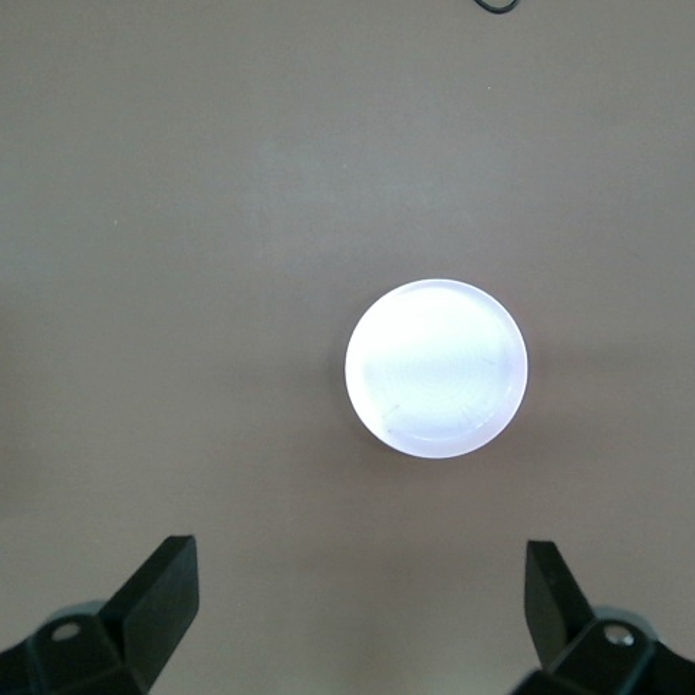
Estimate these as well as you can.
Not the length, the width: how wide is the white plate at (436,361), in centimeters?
About 18.5 centimeters.

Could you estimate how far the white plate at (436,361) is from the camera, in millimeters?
About 583 millimeters.

